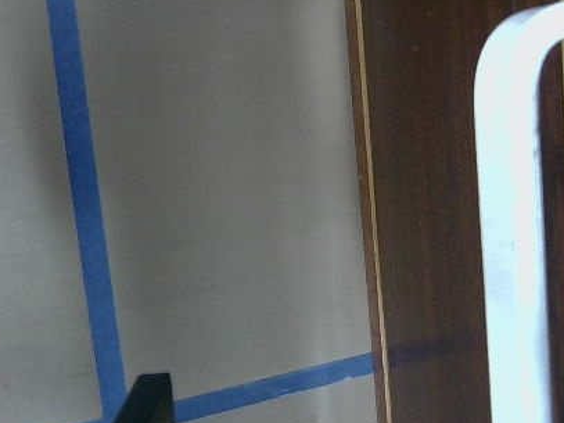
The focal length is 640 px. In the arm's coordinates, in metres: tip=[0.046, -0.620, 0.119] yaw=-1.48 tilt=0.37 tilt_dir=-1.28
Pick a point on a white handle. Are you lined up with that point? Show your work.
White handle: at (513, 235)
Where the gripper would land: (242, 278)
Offset right in the image ≈ 0.016 m
Offset up in the image ≈ 0.042 m
Image right, in the arm's axes = (cos(yaw), sin(yaw)) = (cos(-1.48), sin(-1.48)) = (0.091, -0.996)
Image up, in the arm's axes = (-sin(yaw), cos(yaw)) = (0.996, 0.091)
Move = offset right * image right + offset up * image up = 0.016 * (0.091, -0.996) + 0.042 * (0.996, 0.091) = (0.043, -0.012) m
New position = tip + move = (0.046, -0.620) + (0.043, -0.012) = (0.089, -0.632) m
Distance to move = sqrt(0.043^2 + (-0.012)^2) = 0.045 m
Lined up (within 0.02 m)? 0.045 >= 0.02, so no
